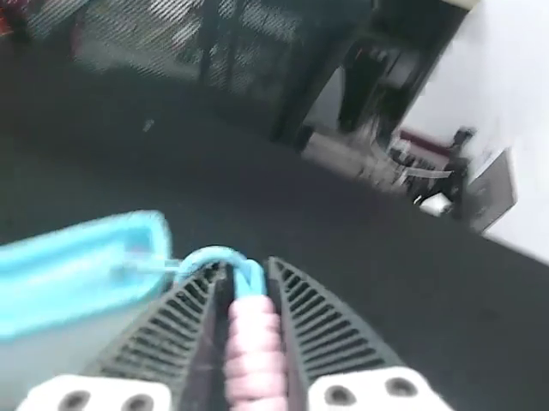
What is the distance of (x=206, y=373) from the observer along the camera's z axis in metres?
0.09

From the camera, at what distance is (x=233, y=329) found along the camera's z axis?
0.11 metres

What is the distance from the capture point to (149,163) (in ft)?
1.31

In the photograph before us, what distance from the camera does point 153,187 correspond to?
1.262 feet

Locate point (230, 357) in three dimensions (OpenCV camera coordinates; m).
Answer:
(-0.011, 0.042, 0.106)

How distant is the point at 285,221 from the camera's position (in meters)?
0.39

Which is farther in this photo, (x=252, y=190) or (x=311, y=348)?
(x=252, y=190)

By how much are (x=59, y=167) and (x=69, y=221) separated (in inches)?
2.57

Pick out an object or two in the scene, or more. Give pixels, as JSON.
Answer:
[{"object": "pink cord", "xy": [250, 343]}]

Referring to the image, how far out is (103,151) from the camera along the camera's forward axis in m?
0.40

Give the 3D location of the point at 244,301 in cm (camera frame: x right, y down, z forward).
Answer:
(-0.7, 3.0, 11.5)

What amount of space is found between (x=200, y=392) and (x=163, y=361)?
1.3 cm

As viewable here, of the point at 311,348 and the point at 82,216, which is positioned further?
the point at 82,216

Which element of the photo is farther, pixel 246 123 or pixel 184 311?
pixel 246 123

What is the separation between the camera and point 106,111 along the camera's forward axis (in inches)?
17.07

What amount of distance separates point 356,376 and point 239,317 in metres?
0.04

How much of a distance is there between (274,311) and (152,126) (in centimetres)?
36.3

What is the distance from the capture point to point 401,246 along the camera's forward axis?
1.309 feet
